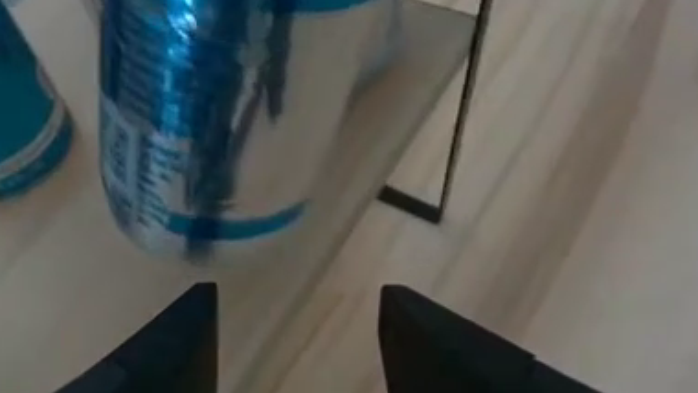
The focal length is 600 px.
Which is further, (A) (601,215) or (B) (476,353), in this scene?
(A) (601,215)

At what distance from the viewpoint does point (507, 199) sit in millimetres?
371

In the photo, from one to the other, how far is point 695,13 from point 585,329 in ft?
0.85

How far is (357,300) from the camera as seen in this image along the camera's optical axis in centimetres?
33.7

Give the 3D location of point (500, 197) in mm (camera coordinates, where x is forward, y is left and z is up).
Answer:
(372, -88, -1)

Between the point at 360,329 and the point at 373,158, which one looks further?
the point at 360,329

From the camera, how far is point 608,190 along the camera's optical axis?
14.67 inches

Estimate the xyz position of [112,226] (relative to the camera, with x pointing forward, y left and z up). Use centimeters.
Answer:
(19.4, 8.1, -1.0)

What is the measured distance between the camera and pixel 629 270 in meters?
0.34

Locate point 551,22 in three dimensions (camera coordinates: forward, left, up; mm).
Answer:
(452, -141, 123)

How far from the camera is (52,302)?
0.18m

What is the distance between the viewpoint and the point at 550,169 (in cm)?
38.2

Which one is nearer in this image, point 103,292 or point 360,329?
point 103,292

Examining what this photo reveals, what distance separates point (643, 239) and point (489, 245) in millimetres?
82

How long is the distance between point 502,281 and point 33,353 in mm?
248

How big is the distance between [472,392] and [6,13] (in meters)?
0.17

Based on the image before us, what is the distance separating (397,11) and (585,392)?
0.17 m

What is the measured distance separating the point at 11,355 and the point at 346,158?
12.6 cm

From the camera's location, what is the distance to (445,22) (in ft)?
0.79

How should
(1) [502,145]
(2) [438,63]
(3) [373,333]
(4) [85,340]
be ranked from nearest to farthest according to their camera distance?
(4) [85,340], (2) [438,63], (3) [373,333], (1) [502,145]

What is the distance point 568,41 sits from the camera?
442 millimetres

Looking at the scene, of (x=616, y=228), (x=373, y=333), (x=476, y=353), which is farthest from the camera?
(x=616, y=228)

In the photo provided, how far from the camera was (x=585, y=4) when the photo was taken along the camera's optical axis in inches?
18.18
